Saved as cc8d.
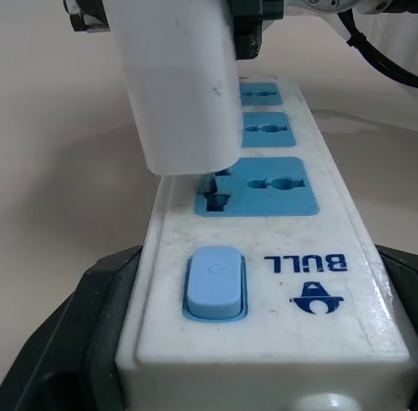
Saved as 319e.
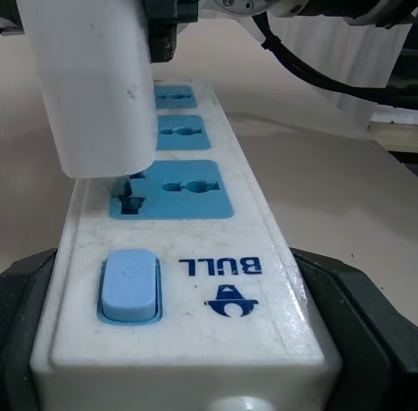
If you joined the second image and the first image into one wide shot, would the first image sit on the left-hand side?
Yes.
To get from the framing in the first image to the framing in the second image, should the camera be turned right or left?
Right.
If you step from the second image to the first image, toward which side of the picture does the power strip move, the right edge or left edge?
Right edge.
